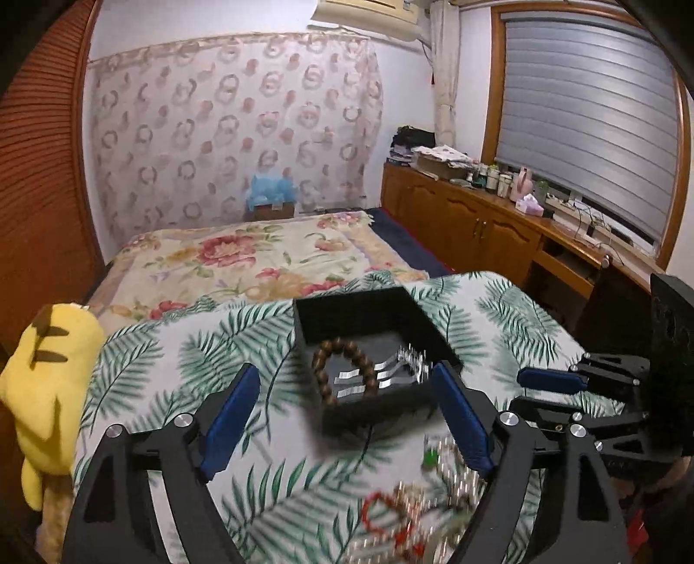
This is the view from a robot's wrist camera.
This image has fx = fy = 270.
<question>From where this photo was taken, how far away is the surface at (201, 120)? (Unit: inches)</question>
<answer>approx. 54 in</answer>
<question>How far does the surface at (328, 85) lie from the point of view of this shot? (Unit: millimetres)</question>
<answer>approx. 1564 mm</answer>
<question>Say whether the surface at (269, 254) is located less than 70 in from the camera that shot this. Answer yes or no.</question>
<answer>yes</answer>
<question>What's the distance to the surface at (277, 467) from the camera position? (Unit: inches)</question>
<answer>approx. 7 in</answer>
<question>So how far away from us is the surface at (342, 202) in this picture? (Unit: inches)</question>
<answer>approx. 85 in</answer>
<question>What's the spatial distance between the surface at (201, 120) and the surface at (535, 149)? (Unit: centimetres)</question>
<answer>approx. 231 cm</answer>
